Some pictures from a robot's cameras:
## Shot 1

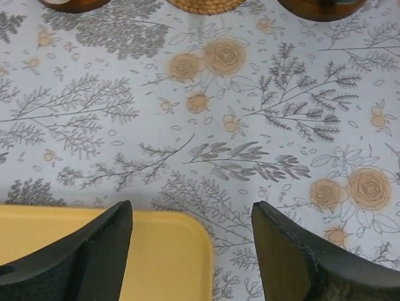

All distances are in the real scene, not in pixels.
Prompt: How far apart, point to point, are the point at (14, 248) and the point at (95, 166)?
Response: about 9.9 centimetres

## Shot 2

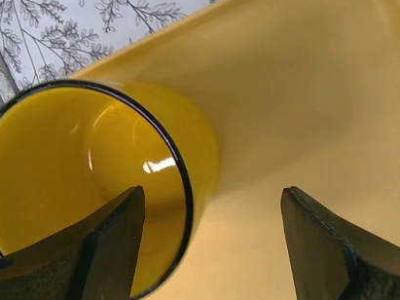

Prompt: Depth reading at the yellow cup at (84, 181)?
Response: about 20.7 centimetres

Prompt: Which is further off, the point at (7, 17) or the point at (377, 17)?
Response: the point at (7, 17)

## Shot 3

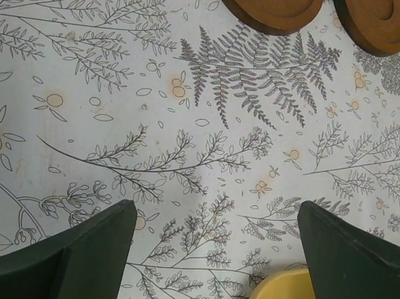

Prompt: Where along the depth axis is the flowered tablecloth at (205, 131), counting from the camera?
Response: about 22.9 centimetres

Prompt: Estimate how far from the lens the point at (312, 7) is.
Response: about 27.0 centimetres

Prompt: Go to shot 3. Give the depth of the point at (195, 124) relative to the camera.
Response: about 22.7 centimetres

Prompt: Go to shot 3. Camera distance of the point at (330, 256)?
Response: about 10.3 centimetres

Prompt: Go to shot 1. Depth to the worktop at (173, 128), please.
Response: about 31.8 centimetres

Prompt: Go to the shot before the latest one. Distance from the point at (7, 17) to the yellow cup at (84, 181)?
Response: about 11.2 centimetres

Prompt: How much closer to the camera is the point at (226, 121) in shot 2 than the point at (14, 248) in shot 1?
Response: 7.6 centimetres

